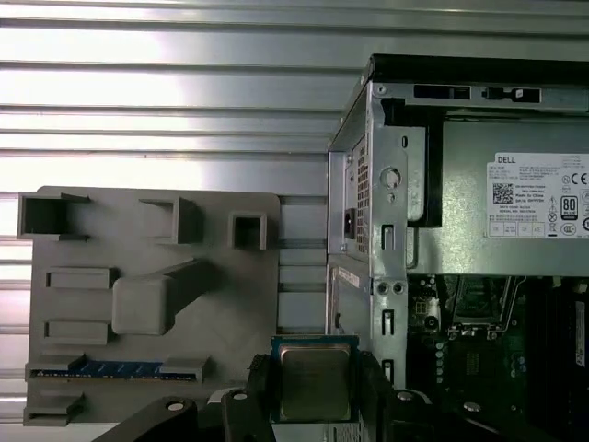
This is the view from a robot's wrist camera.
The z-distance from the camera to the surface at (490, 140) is 7.0 in.
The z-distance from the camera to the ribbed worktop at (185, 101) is 13.1 in.
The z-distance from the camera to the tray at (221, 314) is 12.7 in.
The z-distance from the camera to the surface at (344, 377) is 5.8 in.
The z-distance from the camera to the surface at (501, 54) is 13.5 in.
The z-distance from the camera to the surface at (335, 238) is 12.7 in.
